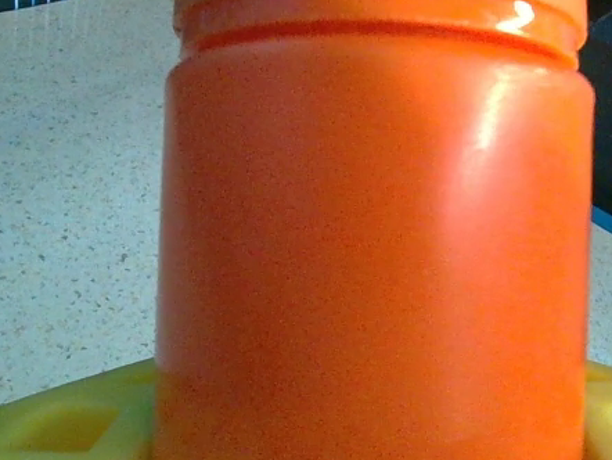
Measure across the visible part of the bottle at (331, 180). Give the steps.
Actual size ≈ 4.6 cm
Opposite edges: (164, 176), (590, 188)
Size in pixels = sqrt((590 - 164)^2 + (188 - 176)^2) = 426 px
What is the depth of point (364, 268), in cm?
4.8
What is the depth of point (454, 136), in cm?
4.8
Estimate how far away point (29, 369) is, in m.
0.275
